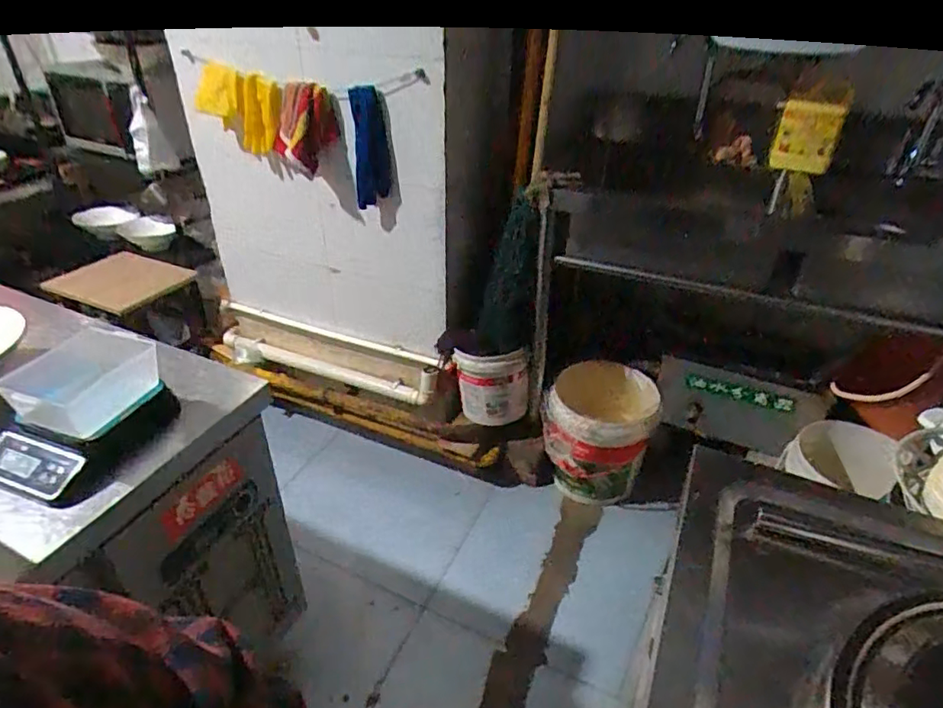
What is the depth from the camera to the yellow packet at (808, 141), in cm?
143.2
